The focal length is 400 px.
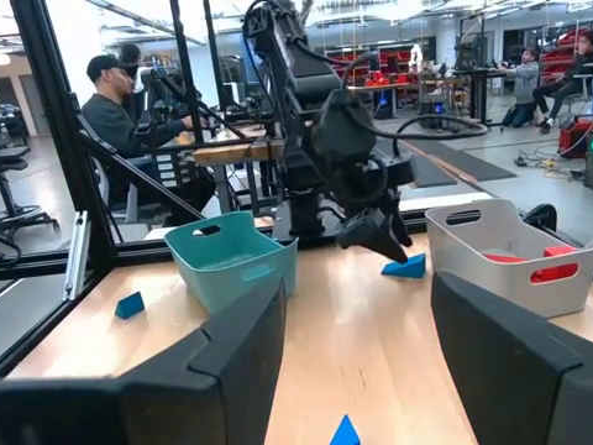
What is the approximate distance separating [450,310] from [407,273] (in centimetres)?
48.5

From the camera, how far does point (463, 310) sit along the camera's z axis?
0.276ft

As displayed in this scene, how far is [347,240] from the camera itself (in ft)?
1.696

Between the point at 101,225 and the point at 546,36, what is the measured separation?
18.901 feet

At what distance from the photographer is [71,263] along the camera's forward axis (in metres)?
0.653

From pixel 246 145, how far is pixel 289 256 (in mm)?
1480

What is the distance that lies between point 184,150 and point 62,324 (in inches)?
59.82

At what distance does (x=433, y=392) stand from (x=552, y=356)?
1.098 ft

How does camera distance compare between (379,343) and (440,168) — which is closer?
(379,343)

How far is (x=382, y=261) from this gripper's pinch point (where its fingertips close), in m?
0.519

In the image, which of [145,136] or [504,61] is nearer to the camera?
[145,136]

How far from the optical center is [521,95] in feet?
16.161

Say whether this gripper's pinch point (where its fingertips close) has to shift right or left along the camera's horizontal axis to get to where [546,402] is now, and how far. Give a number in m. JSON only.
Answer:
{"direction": "right", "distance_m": 0.019}

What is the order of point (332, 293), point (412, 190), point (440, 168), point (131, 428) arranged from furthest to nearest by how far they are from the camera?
1. point (440, 168)
2. point (412, 190)
3. point (332, 293)
4. point (131, 428)

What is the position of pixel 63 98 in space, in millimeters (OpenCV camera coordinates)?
(-357, -192, 639)

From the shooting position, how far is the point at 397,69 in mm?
4915

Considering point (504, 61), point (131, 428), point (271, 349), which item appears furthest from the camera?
point (504, 61)

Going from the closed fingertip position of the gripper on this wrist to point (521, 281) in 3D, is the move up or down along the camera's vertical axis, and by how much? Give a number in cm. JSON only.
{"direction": "down", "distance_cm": 4.4}

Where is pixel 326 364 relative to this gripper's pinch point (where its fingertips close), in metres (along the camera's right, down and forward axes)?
(0.013, 0.128, 0.303)

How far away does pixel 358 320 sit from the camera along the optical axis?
47.5 cm

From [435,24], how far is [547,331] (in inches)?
219.11

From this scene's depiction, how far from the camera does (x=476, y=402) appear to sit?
0.264 ft

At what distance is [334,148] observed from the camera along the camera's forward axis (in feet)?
1.496

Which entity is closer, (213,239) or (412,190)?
(213,239)

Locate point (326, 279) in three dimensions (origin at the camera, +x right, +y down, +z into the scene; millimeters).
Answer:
(45, 83, 581)

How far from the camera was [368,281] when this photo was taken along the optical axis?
56.0 cm

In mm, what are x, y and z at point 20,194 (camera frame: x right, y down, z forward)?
(-2510, -255, 3823)
